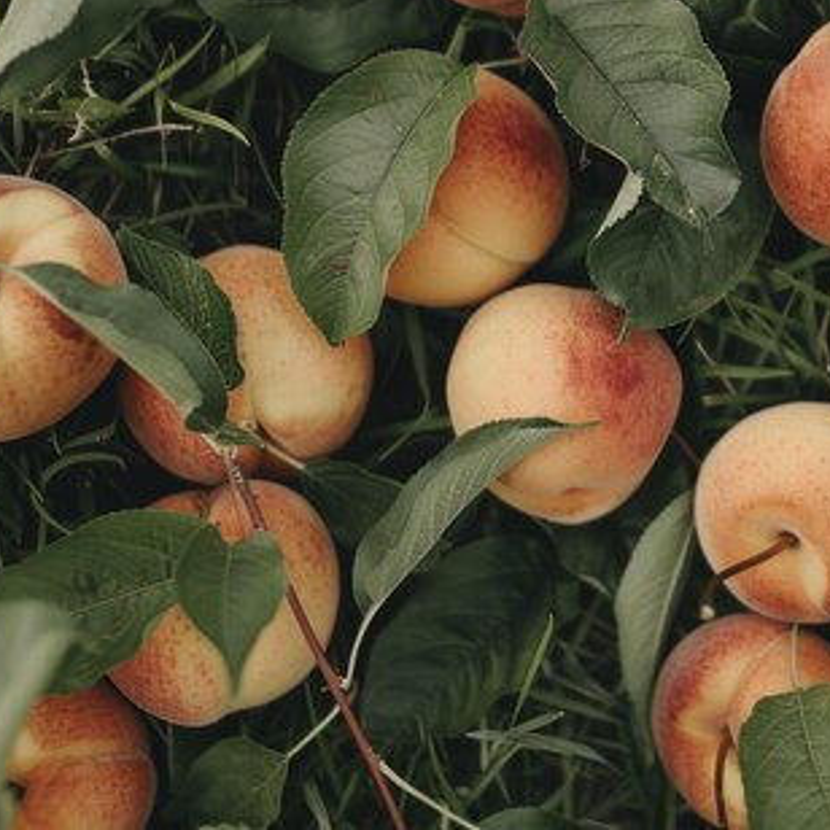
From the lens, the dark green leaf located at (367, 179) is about 68.5 cm away.
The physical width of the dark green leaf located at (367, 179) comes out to 4.2 cm.
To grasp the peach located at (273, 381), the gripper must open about 6.5 cm.
